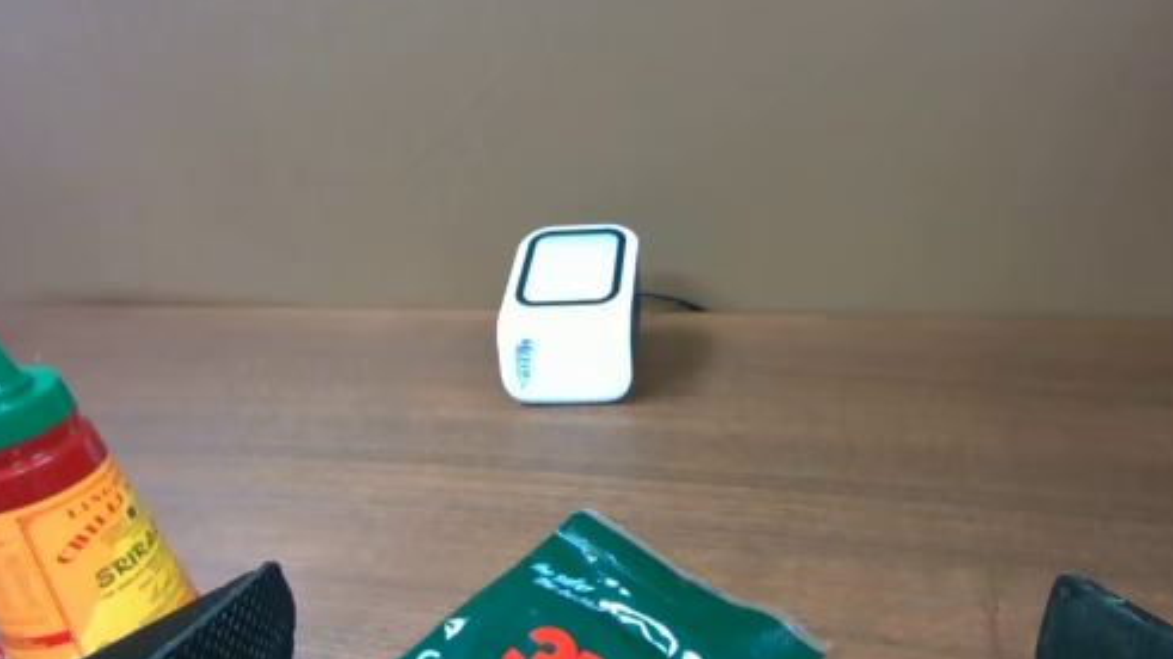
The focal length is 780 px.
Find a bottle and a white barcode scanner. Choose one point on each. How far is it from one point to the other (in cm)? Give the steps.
Bottle: pixel (82, 579), depth ≈ 25.8 cm
White barcode scanner: pixel (569, 294), depth ≈ 52.4 cm
Gap across the image ≈ 16.9 cm
Depth gap = 52.4 - 25.8 = 26.6 cm
Total distance = sqrt(gap across the image^2 + depth gap^2) = sqrt(16.9^2 + 26.6^2) = 31.5 cm
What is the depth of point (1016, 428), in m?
0.46
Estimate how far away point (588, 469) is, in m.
0.45
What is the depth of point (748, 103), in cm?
57.0
